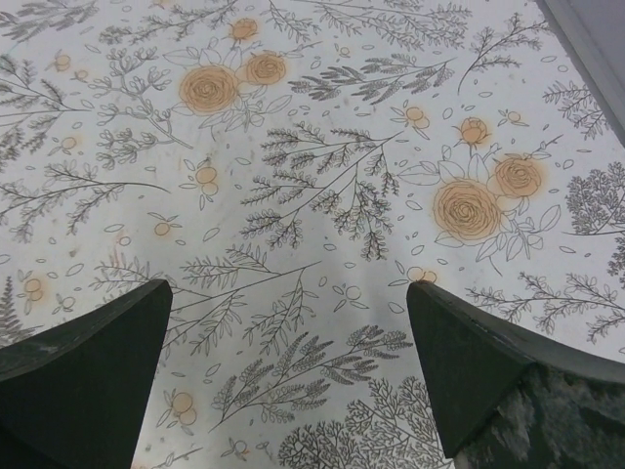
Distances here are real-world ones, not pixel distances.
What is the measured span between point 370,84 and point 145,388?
23.4 cm

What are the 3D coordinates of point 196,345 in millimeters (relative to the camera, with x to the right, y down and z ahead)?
(-62, 59, 221)

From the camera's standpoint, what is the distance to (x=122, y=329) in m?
0.107

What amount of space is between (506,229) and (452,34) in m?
0.147

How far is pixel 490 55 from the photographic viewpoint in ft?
0.971

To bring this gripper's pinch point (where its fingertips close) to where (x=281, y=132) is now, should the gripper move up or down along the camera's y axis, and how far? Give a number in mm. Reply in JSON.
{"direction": "up", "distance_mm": 85}

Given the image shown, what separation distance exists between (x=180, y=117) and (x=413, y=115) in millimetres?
151

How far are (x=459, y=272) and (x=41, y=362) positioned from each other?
8.34 inches

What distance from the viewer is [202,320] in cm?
22.5

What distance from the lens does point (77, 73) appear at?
281 millimetres

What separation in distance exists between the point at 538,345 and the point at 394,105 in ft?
0.710

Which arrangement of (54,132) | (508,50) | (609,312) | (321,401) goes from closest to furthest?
(321,401)
(609,312)
(54,132)
(508,50)

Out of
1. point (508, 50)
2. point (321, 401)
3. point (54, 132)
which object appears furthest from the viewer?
point (508, 50)

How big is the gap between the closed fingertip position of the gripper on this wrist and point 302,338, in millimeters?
83

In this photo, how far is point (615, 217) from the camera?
0.255m

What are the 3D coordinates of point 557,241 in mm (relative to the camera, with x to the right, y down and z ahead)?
(140, 4, 249)

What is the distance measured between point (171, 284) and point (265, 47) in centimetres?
17.6

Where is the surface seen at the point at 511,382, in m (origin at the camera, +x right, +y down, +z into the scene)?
(0.039, 0.029, 0.083)

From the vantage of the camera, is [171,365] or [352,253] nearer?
[171,365]

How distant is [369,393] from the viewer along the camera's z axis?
216mm

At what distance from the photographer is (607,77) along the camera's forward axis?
0.291 meters

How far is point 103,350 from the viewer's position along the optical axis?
96 mm

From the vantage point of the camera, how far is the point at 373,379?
0.218 metres

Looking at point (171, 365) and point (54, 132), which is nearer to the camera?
point (171, 365)

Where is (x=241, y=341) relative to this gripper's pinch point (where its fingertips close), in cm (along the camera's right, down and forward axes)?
(-2.9, 3.7, 7.4)

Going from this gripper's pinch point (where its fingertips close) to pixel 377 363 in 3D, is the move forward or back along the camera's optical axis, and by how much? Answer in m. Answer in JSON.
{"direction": "forward", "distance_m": 0.072}
